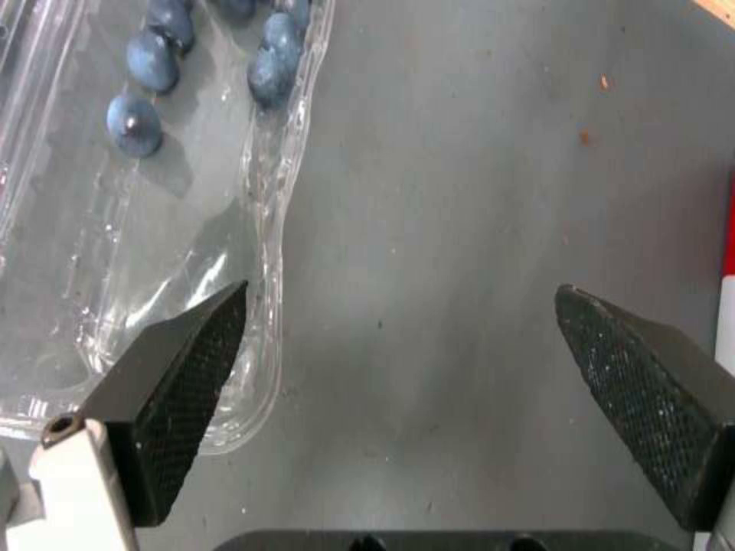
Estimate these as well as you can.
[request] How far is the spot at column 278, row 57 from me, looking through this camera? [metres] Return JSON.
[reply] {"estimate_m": 0.160}
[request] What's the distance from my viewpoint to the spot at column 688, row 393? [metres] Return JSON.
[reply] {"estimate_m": 0.073}
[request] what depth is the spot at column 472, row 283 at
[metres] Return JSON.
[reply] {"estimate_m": 0.176}
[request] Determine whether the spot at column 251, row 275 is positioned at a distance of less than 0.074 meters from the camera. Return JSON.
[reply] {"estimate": false}
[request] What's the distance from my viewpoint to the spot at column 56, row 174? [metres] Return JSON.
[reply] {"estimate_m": 0.151}
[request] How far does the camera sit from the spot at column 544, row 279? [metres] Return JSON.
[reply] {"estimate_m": 0.182}
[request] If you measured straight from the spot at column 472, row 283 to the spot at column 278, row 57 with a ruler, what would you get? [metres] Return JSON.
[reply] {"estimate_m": 0.116}
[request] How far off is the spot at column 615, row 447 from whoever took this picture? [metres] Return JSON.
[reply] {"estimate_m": 0.166}
